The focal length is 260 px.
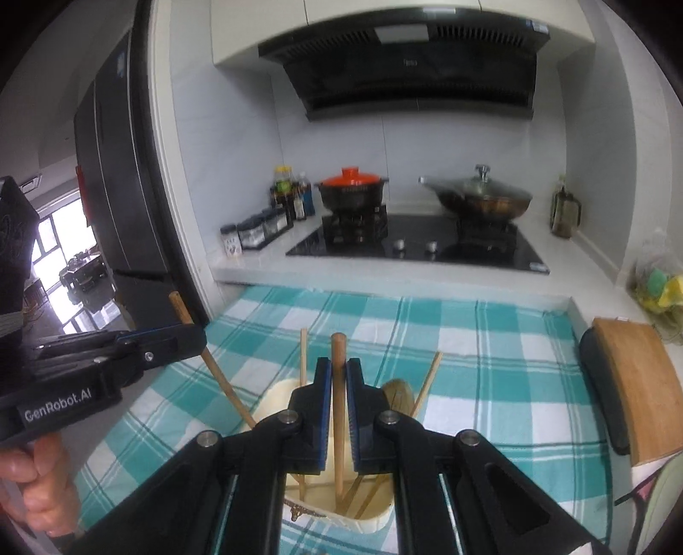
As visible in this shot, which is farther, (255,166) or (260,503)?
(255,166)

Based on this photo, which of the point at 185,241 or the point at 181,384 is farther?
the point at 185,241

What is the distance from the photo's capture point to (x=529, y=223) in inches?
31.61

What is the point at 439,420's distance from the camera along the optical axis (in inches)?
12.77

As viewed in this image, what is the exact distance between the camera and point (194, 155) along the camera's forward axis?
24.88 inches

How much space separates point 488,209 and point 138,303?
5.093 ft

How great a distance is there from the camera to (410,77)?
2.021ft

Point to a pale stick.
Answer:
[339,405]

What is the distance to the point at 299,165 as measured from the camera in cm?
107.5

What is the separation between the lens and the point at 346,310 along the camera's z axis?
1.907 ft

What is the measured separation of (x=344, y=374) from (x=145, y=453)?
0.436m

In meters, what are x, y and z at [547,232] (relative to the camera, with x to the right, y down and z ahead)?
(0.791, -0.238, 0.727)

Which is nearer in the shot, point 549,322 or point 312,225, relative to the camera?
point 549,322

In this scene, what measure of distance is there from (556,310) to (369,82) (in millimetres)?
880

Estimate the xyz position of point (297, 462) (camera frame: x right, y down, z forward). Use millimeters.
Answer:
(-12, 52, 69)

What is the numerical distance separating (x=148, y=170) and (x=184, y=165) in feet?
0.407

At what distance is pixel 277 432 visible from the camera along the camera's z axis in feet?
0.241

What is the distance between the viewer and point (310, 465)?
2.71 inches
